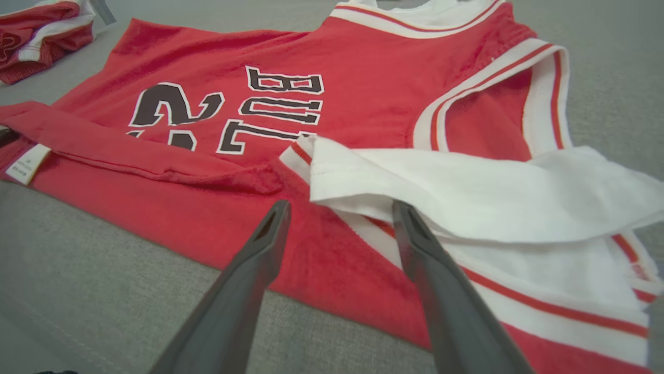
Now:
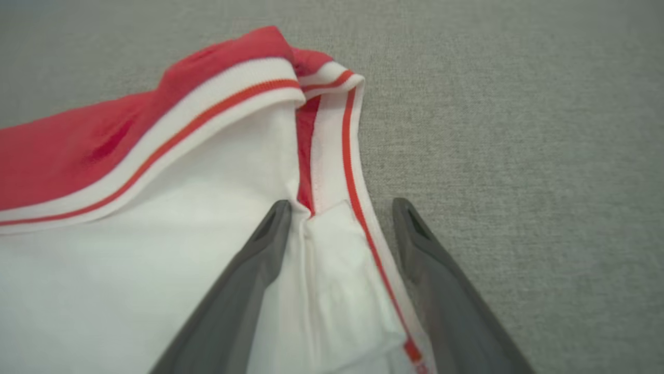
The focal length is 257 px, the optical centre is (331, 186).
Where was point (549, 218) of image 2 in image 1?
out of view
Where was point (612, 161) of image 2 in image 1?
out of view
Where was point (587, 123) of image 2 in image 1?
out of view
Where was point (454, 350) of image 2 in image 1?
on the gripper
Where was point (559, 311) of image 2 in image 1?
out of view
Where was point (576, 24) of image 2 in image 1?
out of view
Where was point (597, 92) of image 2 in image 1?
out of view
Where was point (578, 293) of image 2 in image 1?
out of view
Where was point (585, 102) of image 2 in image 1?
out of view
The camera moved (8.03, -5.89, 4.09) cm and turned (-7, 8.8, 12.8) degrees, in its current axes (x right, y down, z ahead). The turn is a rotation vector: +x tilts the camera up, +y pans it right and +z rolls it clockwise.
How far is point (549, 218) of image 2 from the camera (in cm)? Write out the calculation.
In image 1: out of view, so can't triangulate
Estimated depth ~ 9.7 cm
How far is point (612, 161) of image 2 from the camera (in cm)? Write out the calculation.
In image 1: out of view, so can't triangulate
Estimated depth ~ 10.6 cm
